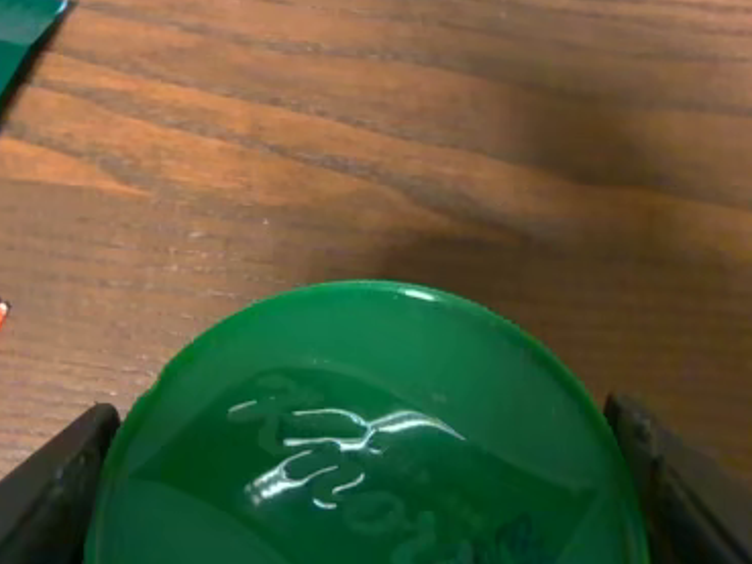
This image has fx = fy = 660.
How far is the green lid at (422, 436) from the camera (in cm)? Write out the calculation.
Physical size ≈ 6.1 cm
Edges: (117, 436), (610, 436)
Apparent size = 610 − 117 = 493 px
Depth = focal length × physical size ÷ apparent size = 660 × 6.1 ÷ 493 = 8.2 cm
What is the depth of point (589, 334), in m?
0.170
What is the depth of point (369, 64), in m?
0.198
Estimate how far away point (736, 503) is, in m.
0.065
